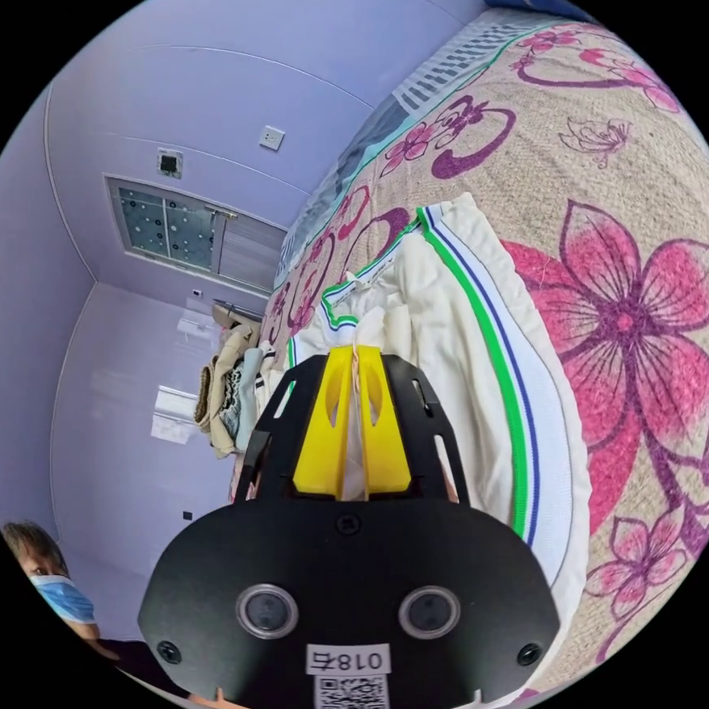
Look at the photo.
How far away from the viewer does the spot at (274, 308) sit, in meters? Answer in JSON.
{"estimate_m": 0.78}
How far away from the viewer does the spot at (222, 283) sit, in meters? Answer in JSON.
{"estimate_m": 1.65}
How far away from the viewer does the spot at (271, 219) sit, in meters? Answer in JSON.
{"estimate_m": 1.10}
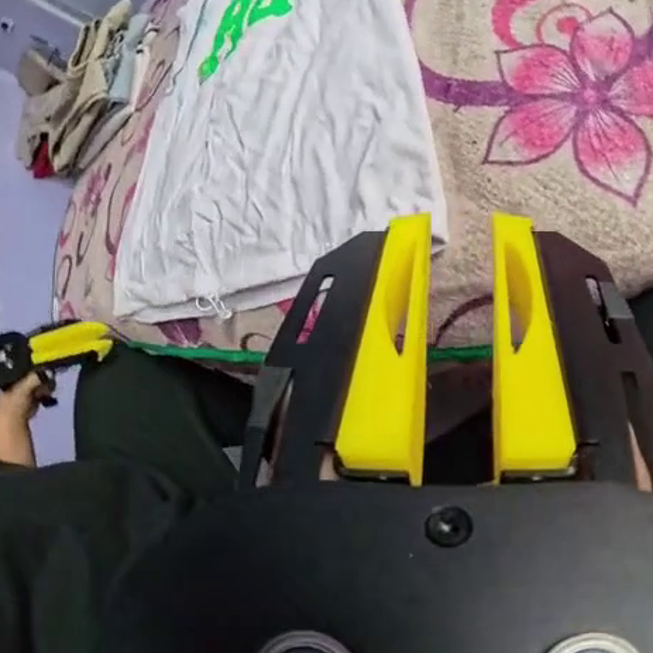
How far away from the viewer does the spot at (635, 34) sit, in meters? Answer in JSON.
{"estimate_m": 0.13}
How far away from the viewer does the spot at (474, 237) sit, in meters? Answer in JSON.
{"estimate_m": 0.21}
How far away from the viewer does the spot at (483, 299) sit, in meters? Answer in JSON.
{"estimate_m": 0.23}
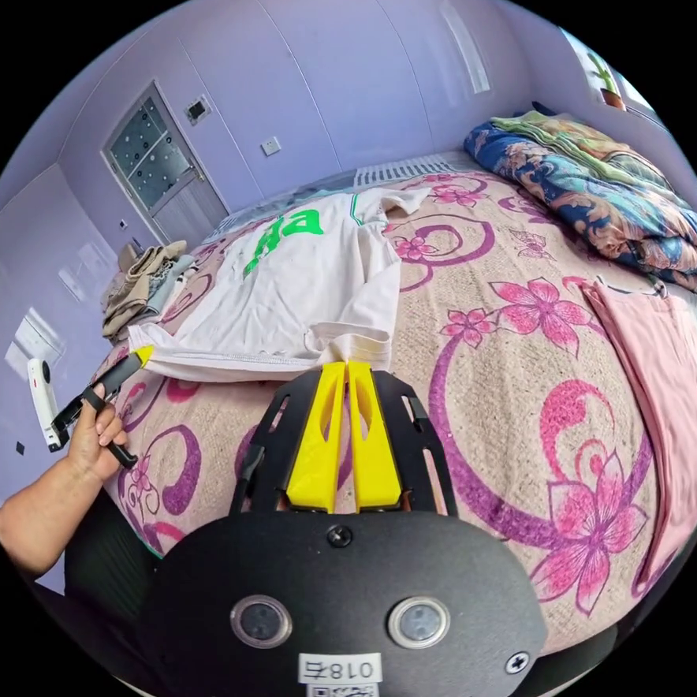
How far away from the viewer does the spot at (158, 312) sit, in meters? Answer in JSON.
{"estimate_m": 0.48}
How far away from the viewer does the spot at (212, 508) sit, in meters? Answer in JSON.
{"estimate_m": 0.14}
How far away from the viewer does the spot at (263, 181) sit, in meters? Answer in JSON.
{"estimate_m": 1.10}
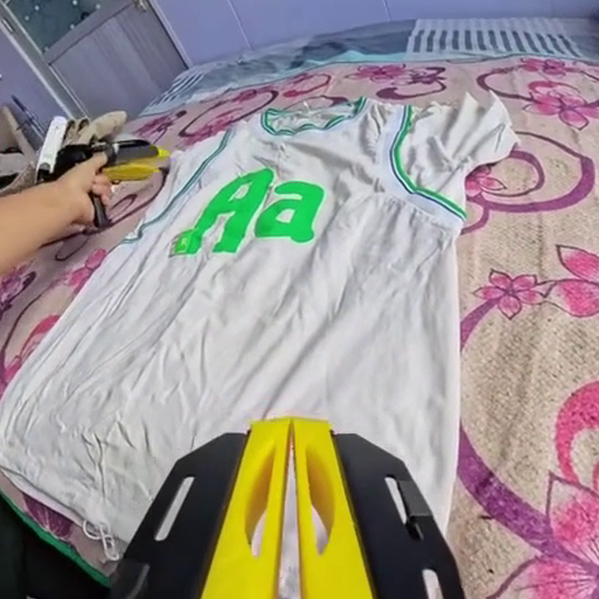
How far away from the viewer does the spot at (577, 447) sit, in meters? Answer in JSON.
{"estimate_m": 0.19}
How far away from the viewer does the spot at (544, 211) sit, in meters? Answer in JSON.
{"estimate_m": 0.35}
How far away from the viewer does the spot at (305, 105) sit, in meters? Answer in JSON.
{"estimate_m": 0.70}
